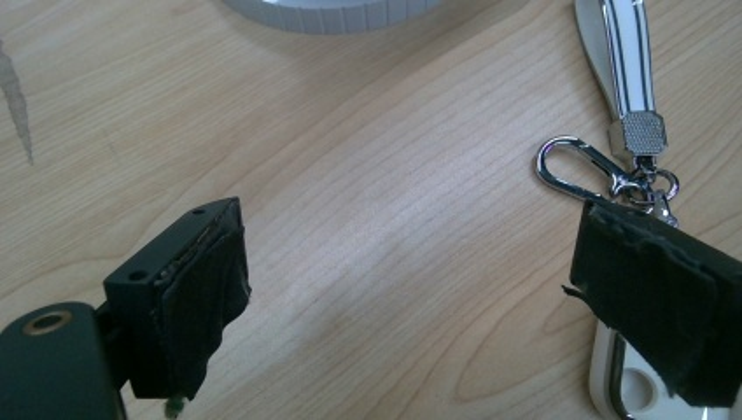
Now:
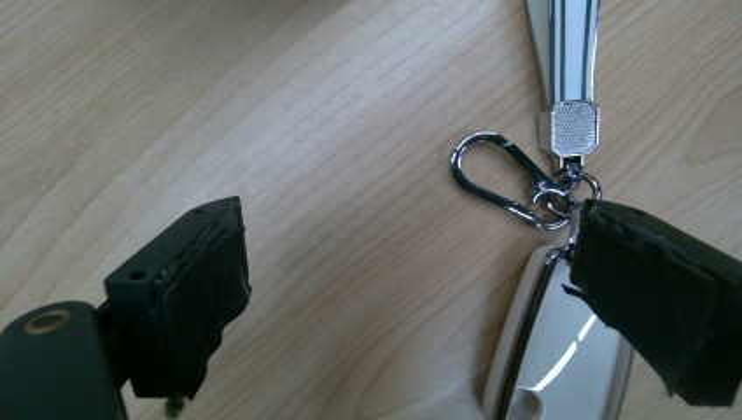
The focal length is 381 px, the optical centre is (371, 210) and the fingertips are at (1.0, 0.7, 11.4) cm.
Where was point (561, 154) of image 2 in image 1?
[635, 153]
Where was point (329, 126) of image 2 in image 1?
[431, 135]
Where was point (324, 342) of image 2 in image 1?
[423, 316]
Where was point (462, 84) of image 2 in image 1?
[540, 107]
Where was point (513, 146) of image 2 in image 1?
[590, 147]
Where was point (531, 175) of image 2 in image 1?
[609, 174]
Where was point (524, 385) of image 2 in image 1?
[632, 365]
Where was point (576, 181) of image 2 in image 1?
[652, 176]
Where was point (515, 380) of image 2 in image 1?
[622, 358]
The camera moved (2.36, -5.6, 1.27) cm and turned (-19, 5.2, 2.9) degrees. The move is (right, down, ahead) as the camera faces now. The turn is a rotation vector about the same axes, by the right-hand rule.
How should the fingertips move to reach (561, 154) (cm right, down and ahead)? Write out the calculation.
Same point in image 1: (635, 153)
Lens distortion: small
Without the rotation = (635, 153) rotated by (19, -5.2, -2.9) degrees = (607, 6)
Disparity in y = 6 − 154 = -148 px
Pixels from centre = 6 − 210 = -204 px
Depth = (focal length × move down − pixels from centre × move ahead) ÷ disparity = (381 × (-5.6) − (-204) × 1.27) ÷ (-148) = (-2133.6 − (-259.08)) ÷ (-148) = -1874.52 ÷ (-148) = 12.7 cm
Right of the camera = (x − centre x) × depth ÷ focal length = (561 − 371) × 12.7 ÷ 381 = 6.3 cm
Down from the camera = (y − centre y) × depth ÷ focal length = (154 − 210) × 12.7 ÷ 381 = -1.9 cm
From the fingertips = (right, down, depth) − fingertips = (6.3, -1.9, 12.7) − (1.0, 0.7, 11.4) = (5.3, -2.6, 1.3) cm
Would closing now pinch that exact spot? no
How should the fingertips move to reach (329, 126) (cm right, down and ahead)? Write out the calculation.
Same point in image 1: (431, 135)
Lens distortion: small
Without the rotation = (431, 135) rotated by (19, -5.2, -2.9) degrees = (394, -12)
Disparity in y = -12 − 126 = -138 px
Pixels from centre = -12 − 210 = -222 px
Depth = (focal length × move down − pixels from centre × move ahead) ÷ disparity = (381 × (-5.6) − (-222) × 1.27) ÷ (-138) = (-2133.6 − (-281.94)) ÷ (-138) = -1851.66 ÷ (-138) = 13.4 cm
Right of the camera = (x − centre x) × depth ÷ focal length = (329 − 371) × 13.4 ÷ 381 = -1.5 cm
Down from the camera = (y − centre y) × depth ÷ focal length = (126 − 210) × 13.4 ÷ 381 = -3.0 cm
From the fingertips = (right, down, depth) − fingertips = (-1.5, -3.0, 13.4) − (1.0, 0.7, 11.4) = (-2.5, -3.7, 2.0) cm
Would closing now pinch that exact spot? no
